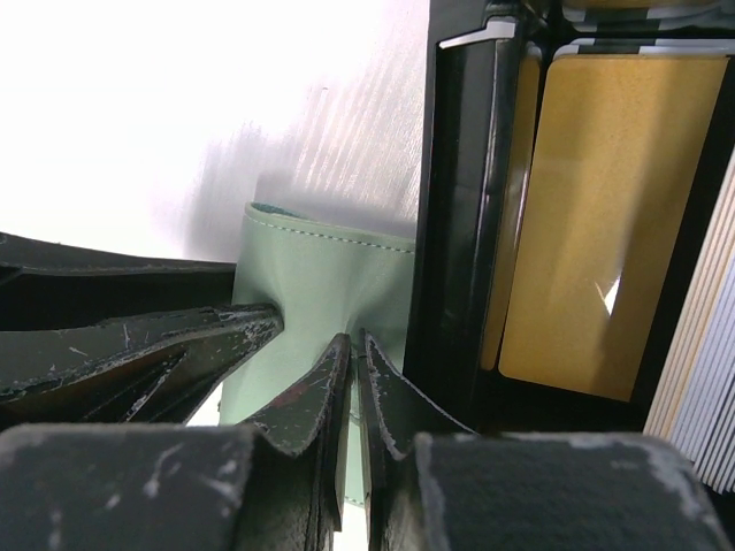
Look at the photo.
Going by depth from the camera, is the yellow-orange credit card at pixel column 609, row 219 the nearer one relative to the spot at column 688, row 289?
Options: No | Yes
No

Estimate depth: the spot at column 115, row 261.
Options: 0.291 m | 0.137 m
0.137 m

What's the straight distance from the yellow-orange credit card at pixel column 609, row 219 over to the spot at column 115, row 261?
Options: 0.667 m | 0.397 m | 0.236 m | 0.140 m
0.140 m

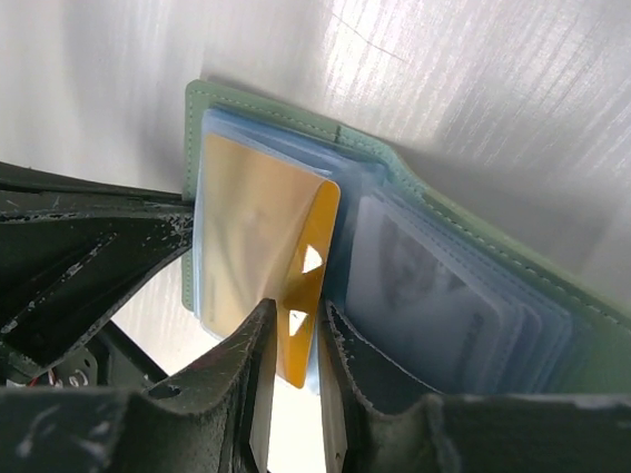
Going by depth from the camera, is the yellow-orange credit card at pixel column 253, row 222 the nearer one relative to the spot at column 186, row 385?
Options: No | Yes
No

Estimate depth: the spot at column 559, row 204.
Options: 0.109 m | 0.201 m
0.109 m

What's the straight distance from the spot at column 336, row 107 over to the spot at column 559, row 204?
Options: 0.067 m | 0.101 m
0.067 m

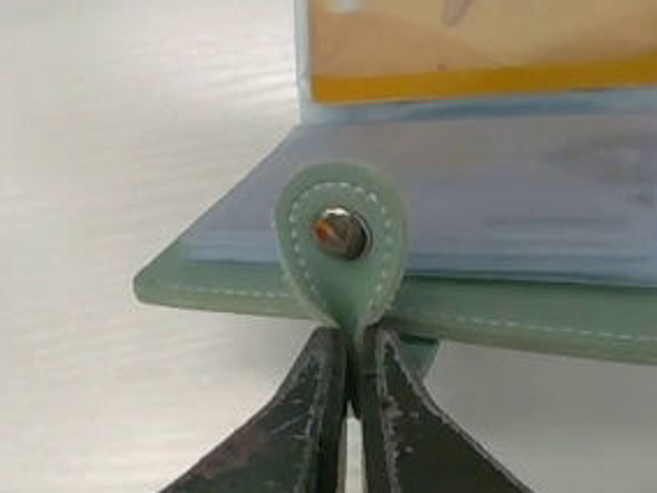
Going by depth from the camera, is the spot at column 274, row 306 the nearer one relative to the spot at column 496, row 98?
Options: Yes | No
Yes

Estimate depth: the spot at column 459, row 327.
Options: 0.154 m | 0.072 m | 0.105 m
0.154 m

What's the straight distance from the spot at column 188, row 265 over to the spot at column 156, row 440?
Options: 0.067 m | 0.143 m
0.067 m

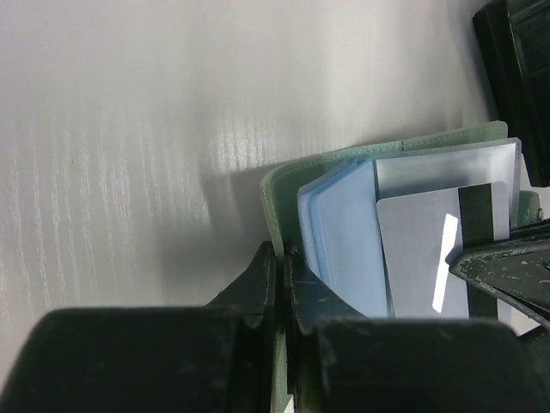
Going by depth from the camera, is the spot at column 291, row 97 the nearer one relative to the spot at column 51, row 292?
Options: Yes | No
No

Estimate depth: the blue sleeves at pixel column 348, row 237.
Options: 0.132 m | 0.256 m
0.132 m

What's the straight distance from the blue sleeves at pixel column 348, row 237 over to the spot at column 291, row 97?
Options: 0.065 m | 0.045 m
0.065 m

